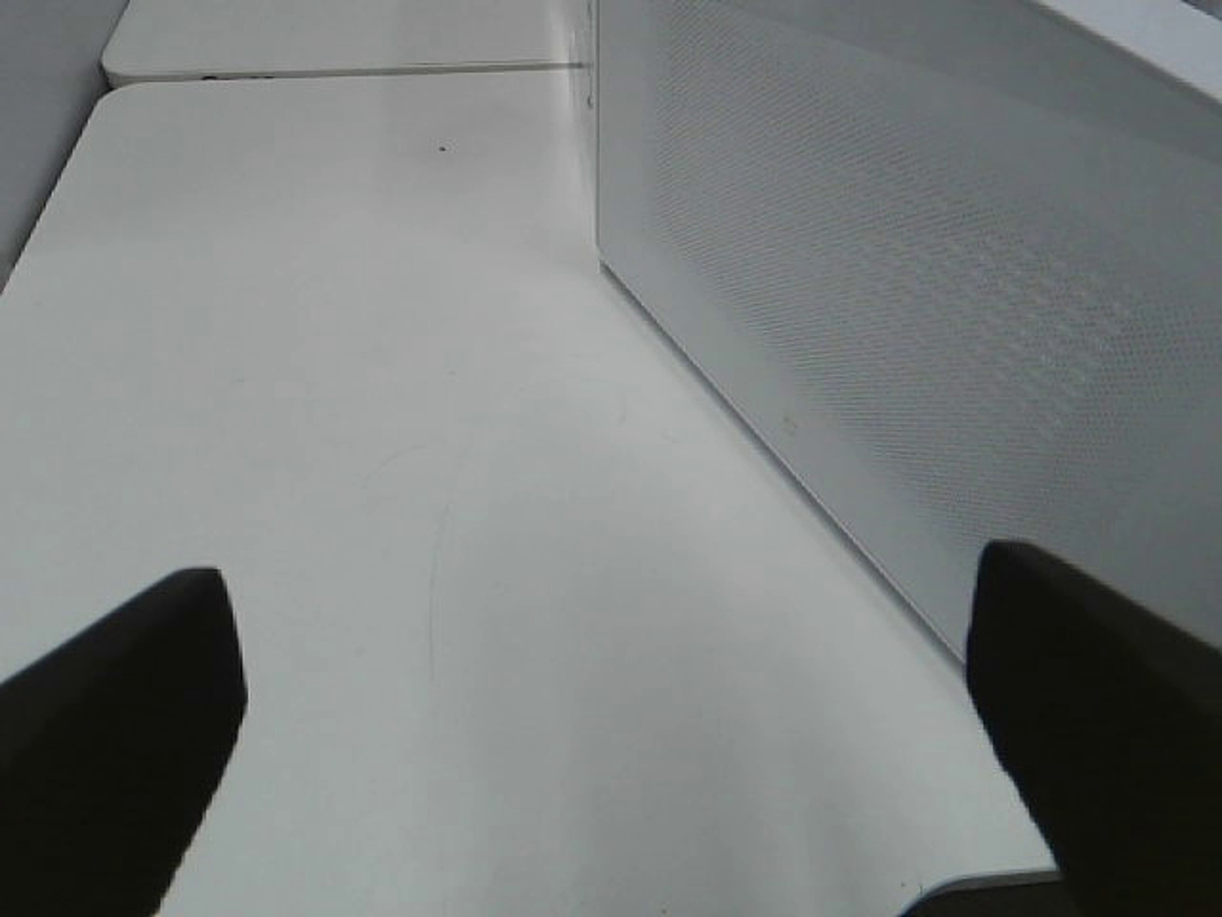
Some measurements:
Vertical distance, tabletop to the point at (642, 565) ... 0cm.
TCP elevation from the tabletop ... 25cm.
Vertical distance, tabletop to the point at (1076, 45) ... 24cm.
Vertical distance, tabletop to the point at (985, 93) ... 22cm.
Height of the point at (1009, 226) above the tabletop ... 19cm.
